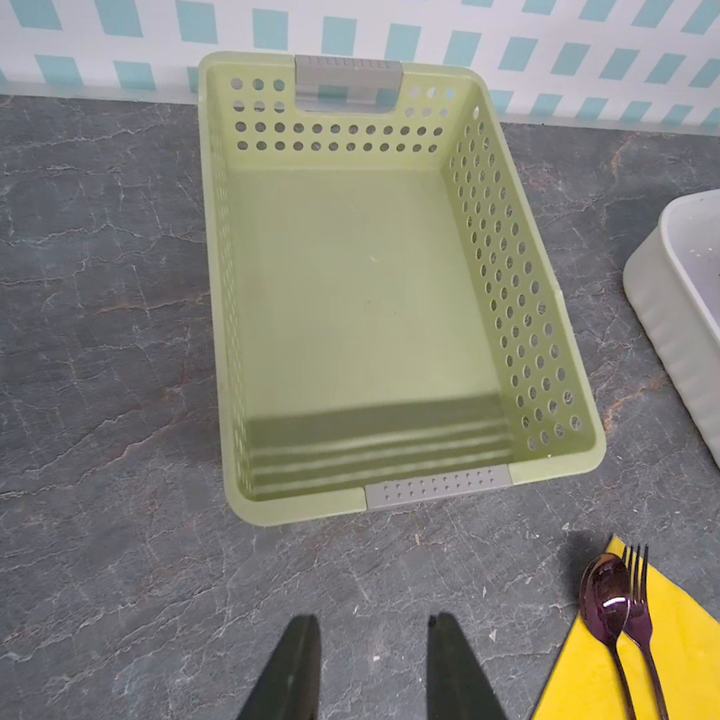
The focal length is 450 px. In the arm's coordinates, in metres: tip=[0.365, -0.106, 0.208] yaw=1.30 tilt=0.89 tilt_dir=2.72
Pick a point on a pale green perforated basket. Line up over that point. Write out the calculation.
Pale green perforated basket: pixel (401, 377)
Spot straight below the gripper: (306, 613)
Error right in the picture ≈ 0.062 m
Error up in the picture ≈ 0.149 m
Picture right, in the arm's axes = (cos(yaw), sin(yaw)) = (cos(1.30), sin(1.30)) = (0.267, 0.964)
Picture up, in the arm's axes = (-sin(yaw), cos(yaw)) = (-0.964, 0.267)
Move = error right × picture right + error up × picture up = 0.062 × (0.267, 0.964) + 0.149 × (-0.964, 0.267) = (-0.127, 0.100) m
Goal = tip + move = (0.365, -0.106) + (-0.127, 0.100) = (0.238, -0.006) m
Length of the move = √((-0.127)² + 0.100²) = 0.162 m
Lined up to begin with (within 0.02 m)? 0.162 ≥ 0.02, so no
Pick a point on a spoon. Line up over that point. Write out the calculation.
Spoon: pixel (607, 581)
Spot straight below the gripper: (306, 613)
Error right in the picture ≈ 0.193 m
Error up in the picture ≈ 0.016 m
Picture right, in the arm's axes = (cos(yaw), sin(yaw)) = (cos(1.30), sin(1.30)) = (0.267, 0.964)
Picture up, in the arm's axes = (-sin(yaw), cos(yaw)) = (-0.964, 0.267)
Move = error right × picture right + error up × picture up = 0.193 × (0.267, 0.964) + 0.016 × (-0.964, 0.267) = (0.036, 0.190) m
Goal = tip + move = (0.365, -0.106) + (0.036, 0.190) = (0.401, 0.084) m
Length of the move = √(0.036² + 0.190²) = 0.193 m
Lined up to begin with (within 0.02 m)? 0.193 ≥ 0.02, so no
